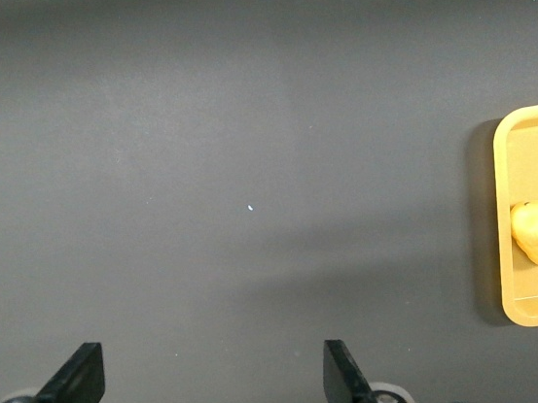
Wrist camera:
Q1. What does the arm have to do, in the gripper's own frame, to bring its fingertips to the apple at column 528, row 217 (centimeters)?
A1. Shift 34.6 cm right, 4.6 cm up and 27.5 cm forward.

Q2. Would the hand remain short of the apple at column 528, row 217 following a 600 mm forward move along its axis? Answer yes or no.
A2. No.

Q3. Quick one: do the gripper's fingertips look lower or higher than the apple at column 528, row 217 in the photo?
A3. The gripper's fingertips are lower in the photo.

